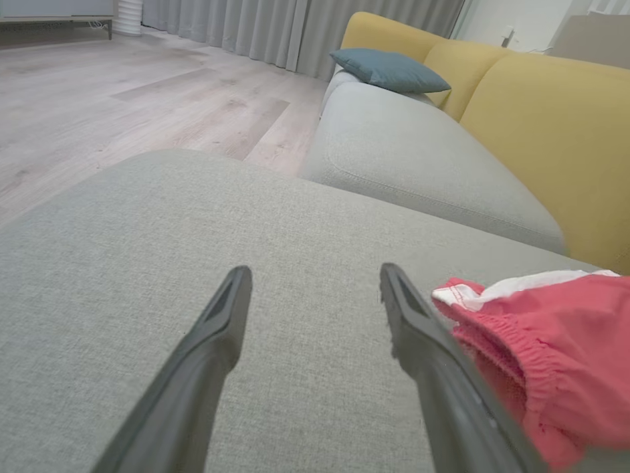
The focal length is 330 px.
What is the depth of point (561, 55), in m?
1.425
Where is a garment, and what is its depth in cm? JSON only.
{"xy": [579, 383], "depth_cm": 17.5}
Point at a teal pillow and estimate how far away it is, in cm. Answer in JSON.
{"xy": [389, 70], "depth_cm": 155.4}
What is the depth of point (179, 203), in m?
0.323
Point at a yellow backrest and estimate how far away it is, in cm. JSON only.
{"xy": [615, 139], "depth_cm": 67.0}
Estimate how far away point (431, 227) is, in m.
0.421
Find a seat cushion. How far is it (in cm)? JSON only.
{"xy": [395, 154], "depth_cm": 68.9}
